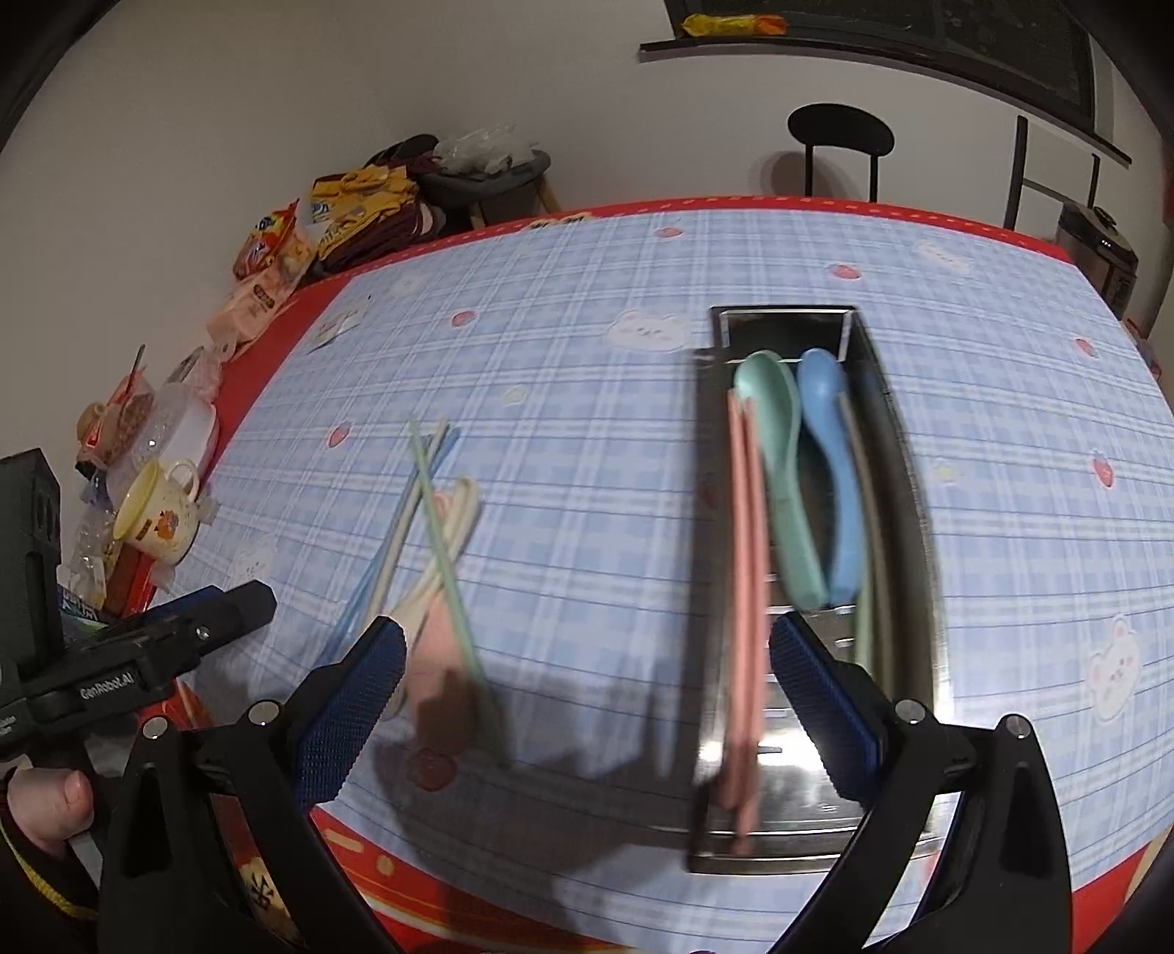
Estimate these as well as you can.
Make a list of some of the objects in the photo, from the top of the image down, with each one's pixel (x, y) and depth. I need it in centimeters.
gray stool: [450, 193]; 84.6 cm
green spoon: [761, 378]; 24.0 cm
blue spoon: [820, 379]; 22.9 cm
pink spoon: [441, 692]; 19.3 cm
green chopstick: [491, 728]; 19.2 cm
metal tray: [804, 825]; 13.1 cm

